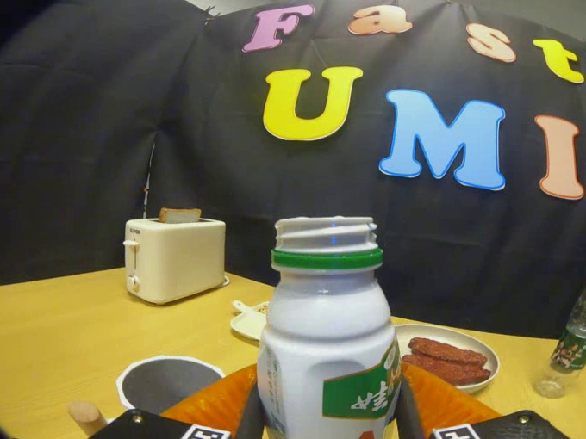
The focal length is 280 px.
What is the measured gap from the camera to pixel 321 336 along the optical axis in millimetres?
81

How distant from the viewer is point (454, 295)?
0.61 meters

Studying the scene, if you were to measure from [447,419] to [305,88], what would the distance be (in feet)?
3.14

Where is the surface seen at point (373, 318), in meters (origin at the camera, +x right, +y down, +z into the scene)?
(0.026, 0.037, 0.085)

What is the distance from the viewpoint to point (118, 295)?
48.8cm

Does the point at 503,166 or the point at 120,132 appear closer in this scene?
the point at 503,166

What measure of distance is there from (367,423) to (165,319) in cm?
43.0

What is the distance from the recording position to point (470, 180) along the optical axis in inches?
23.83

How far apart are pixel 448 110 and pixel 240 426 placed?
2.705 feet

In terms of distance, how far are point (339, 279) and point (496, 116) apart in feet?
2.59

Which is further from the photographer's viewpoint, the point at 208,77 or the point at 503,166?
the point at 208,77

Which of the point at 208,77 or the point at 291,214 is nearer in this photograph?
the point at 291,214

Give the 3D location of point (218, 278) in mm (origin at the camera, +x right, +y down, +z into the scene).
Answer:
(-172, 148, 612)

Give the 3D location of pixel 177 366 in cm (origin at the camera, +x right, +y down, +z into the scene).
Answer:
(-8.6, 11.3, 16.1)

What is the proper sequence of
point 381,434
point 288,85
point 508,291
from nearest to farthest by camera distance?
point 381,434
point 508,291
point 288,85

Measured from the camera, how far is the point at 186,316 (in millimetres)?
433

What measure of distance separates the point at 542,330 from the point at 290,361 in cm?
83.3

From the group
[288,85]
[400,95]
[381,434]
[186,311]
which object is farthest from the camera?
[288,85]

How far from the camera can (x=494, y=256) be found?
1.868 feet

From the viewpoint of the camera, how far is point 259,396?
9.5 cm

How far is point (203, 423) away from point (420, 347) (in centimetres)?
31.2

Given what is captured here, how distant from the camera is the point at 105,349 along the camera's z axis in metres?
0.29

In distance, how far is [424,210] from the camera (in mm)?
658
